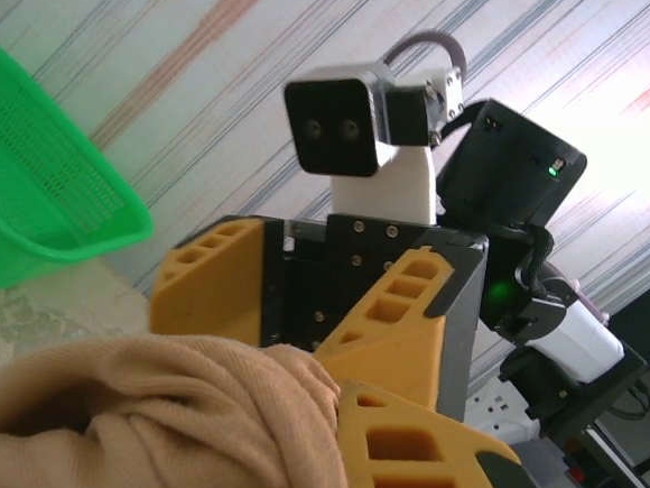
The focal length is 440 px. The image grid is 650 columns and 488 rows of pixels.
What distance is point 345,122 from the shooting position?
171 millimetres

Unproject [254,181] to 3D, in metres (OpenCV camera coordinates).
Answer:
(-0.111, -0.099, 0.691)

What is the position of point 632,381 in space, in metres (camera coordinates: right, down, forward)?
(0.303, 0.136, 0.427)

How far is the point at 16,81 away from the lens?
0.598 m

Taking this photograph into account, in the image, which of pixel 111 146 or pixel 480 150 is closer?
pixel 480 150

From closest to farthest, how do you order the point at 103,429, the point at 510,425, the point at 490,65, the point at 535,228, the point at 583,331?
the point at 103,429 → the point at 535,228 → the point at 583,331 → the point at 510,425 → the point at 490,65

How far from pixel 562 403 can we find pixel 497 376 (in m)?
0.071

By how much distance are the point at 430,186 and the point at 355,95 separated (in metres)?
0.048

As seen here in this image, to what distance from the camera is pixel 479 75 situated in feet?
2.205

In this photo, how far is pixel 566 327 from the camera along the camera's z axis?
0.364 m

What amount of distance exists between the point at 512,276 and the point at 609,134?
60.3 centimetres

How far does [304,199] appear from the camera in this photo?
0.706 metres

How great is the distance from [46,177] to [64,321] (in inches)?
9.18

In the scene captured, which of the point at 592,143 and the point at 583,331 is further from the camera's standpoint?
the point at 592,143

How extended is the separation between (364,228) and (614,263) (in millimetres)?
786

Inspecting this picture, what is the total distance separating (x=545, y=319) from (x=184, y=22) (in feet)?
1.972

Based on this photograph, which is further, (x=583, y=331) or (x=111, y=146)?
(x=111, y=146)

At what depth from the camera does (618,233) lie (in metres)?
0.767

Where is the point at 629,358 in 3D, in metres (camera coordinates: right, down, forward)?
(0.297, 0.111, 0.422)

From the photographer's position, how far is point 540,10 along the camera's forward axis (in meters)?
0.651

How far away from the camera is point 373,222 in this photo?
183 millimetres

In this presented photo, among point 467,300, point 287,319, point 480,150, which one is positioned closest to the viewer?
point 467,300

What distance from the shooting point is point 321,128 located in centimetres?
17.8
